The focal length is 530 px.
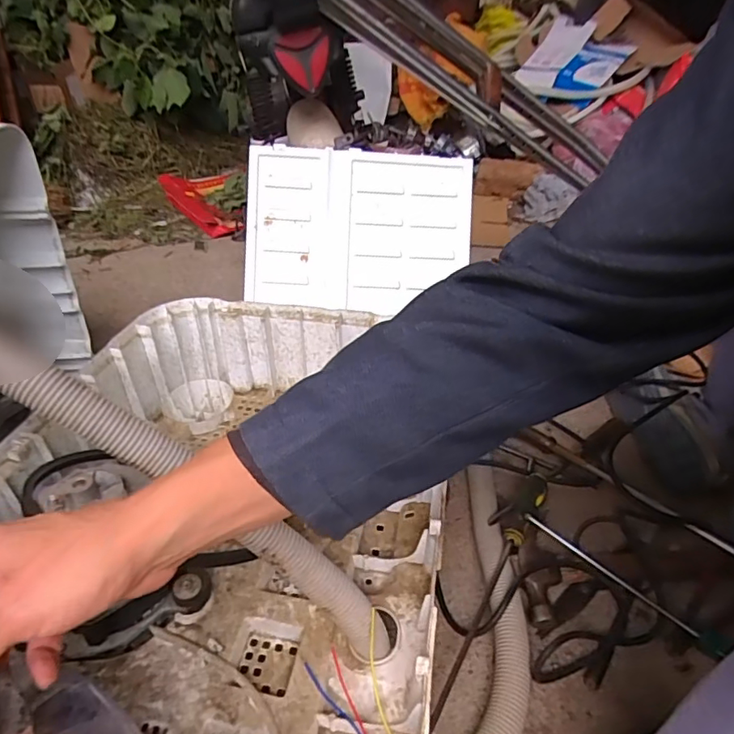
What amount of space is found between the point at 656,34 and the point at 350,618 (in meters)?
1.739

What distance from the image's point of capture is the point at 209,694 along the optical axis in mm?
444

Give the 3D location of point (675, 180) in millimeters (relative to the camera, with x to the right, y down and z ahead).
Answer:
(133, -81, 235)

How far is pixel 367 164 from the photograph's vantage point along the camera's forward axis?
0.812m

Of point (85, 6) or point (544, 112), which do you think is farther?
point (85, 6)

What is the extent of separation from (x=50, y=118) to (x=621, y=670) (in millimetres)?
1673

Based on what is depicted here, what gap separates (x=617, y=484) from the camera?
70.0 cm

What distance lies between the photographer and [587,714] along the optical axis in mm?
521

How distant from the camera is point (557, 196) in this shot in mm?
1423

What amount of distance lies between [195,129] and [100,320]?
0.759 meters

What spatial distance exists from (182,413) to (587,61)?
1558 mm

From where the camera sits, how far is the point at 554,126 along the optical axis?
0.892m

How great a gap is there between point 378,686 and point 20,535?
317mm

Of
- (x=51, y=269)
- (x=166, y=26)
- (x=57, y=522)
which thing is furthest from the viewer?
(x=166, y=26)

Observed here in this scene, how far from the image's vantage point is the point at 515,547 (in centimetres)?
62.1

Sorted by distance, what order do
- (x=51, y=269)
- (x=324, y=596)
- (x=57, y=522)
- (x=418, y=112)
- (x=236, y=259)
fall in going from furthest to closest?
(x=418, y=112) → (x=236, y=259) → (x=51, y=269) → (x=324, y=596) → (x=57, y=522)

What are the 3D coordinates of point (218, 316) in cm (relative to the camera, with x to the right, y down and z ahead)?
(-20.5, -6.9, 72.2)

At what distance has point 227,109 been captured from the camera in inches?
63.81

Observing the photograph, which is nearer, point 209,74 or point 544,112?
point 544,112

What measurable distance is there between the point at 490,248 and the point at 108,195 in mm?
1056

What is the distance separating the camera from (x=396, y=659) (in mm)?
467

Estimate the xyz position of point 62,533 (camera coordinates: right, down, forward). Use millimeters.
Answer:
(-155, 85, 265)

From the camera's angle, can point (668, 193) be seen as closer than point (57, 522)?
Yes
